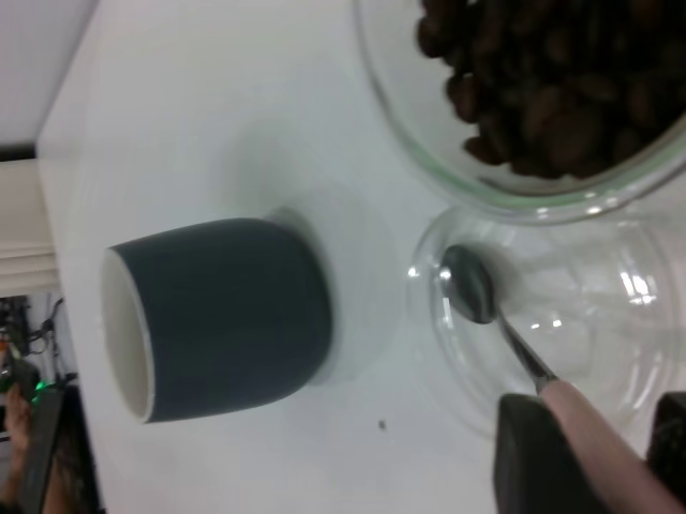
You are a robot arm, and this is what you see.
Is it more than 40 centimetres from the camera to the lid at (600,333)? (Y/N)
N
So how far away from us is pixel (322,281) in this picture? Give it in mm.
310 millimetres
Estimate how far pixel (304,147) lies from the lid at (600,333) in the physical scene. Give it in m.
0.167 metres
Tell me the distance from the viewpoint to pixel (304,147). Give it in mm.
308 millimetres
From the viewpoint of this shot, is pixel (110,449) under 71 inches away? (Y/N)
Y
